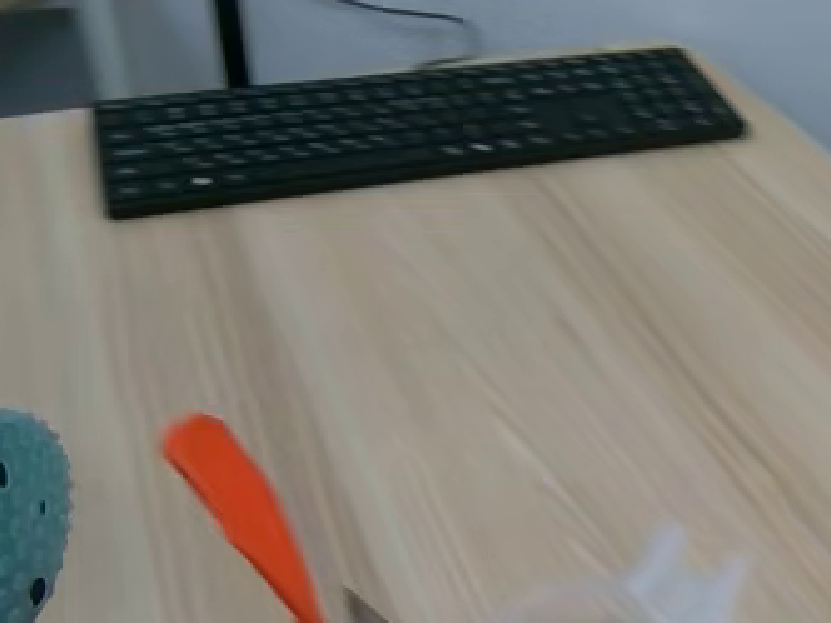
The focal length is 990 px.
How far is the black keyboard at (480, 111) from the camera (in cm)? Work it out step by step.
Physical span ≈ 40.4 cm
Edge pixels: (101, 162), (707, 82)
Span in pixels = √((707 − 101)² + (162 − 82)²) = 611 px
Depth = focal length × physical span / span in pixels = 990 × 40.4 / 611 = 65.5 cm
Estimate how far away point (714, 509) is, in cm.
42.3
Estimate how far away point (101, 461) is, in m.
0.418
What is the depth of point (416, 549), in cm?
39.5
